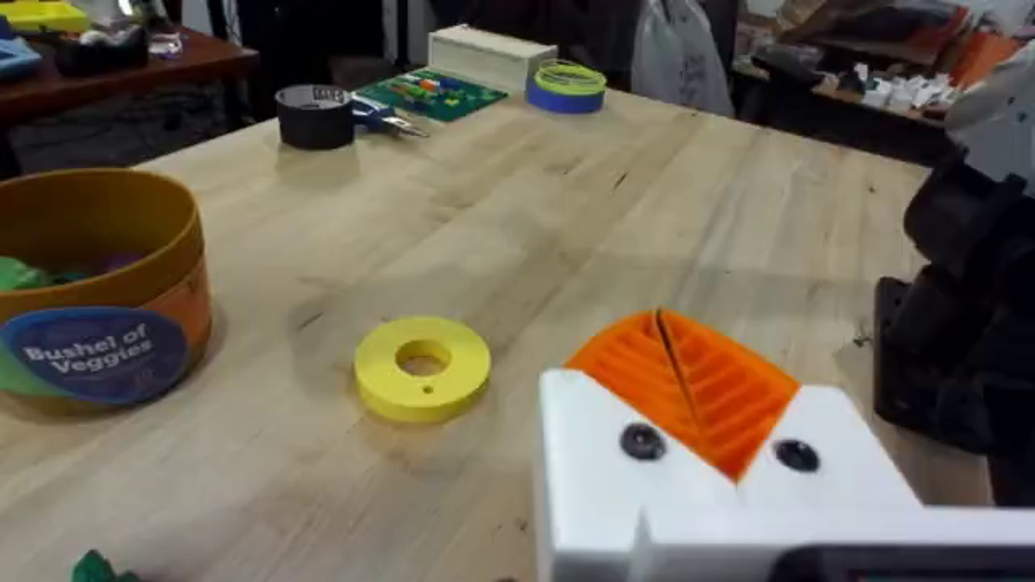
Q1. I'm curious how wide the black tape roll located at [314, 105] is. Use a full sentence.
A1. The span of the black tape roll located at [314, 105] from edge to edge is 8.0 cm.

Q2. Where along the depth axis is the bucket, counting from the camera? Use a full sentence.
A2. Looking through the camera, the bucket is about 30.6 cm away.

Q3. Given the black tape roll located at [314, 105] and the blue tape roll located at [558, 104], return the one closer to the camera. Use a full sentence.
A3. In the comparison between the black tape roll located at [314, 105] and the blue tape roll located at [558, 104], the closer to the camera is the black tape roll.

Q4. need distance the bucket located at [102, 332] to the blue tape roll located at [558, 104]
Use a full sentence.
A4. The distance from the bucket located at [102, 332] to the blue tape roll located at [558, 104] is 69.0 cm.

